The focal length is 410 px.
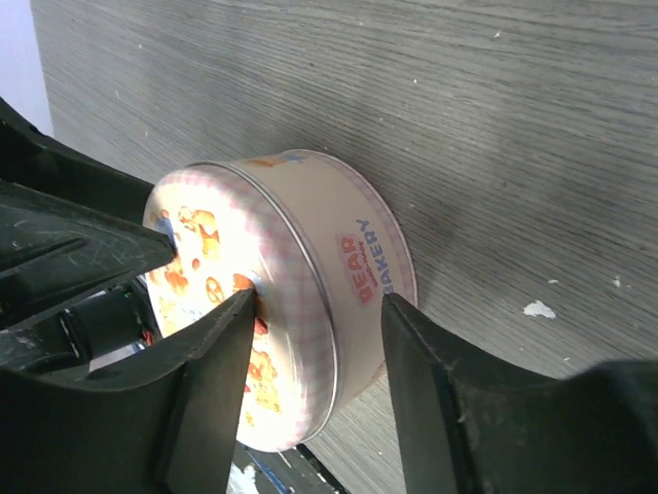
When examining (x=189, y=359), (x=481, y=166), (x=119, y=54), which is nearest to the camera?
(x=189, y=359)

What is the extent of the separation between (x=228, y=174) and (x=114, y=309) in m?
0.322

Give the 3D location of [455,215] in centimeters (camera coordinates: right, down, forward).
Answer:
(5.2, -1.4, 15.9)

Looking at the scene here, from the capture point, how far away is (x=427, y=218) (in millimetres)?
168

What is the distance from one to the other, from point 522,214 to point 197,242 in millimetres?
124

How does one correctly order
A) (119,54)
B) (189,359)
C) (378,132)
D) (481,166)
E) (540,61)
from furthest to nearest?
(119,54) > (378,132) > (481,166) > (540,61) > (189,359)

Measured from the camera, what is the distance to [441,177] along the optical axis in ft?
0.520

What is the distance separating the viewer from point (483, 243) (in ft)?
0.504

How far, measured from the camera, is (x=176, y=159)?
1.006ft

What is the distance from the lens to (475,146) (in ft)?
0.477

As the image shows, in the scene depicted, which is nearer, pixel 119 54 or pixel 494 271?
pixel 494 271

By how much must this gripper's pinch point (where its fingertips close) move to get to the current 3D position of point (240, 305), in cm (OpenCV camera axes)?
(-2.4, -0.1, -2.1)

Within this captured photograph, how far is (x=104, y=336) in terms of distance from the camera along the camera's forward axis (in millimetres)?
399

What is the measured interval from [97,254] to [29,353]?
24.3 cm

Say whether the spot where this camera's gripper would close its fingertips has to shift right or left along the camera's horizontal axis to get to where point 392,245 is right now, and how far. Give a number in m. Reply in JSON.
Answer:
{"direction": "right", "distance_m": 0.031}

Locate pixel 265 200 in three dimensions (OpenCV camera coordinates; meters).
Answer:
(-0.021, -0.019, 0.147)

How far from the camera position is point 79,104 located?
425 millimetres

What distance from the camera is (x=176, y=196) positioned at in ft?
0.555

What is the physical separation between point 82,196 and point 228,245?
0.114 m

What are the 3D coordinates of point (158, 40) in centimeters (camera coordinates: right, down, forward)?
(-11.4, -14.6, 27.8)

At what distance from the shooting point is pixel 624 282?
124mm

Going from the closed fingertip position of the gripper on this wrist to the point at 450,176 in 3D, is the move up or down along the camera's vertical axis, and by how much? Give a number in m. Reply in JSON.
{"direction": "up", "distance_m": 0.047}

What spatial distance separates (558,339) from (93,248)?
0.188 m

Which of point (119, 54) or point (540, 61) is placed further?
point (119, 54)

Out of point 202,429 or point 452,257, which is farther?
point 452,257

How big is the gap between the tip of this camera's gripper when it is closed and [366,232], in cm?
3.4
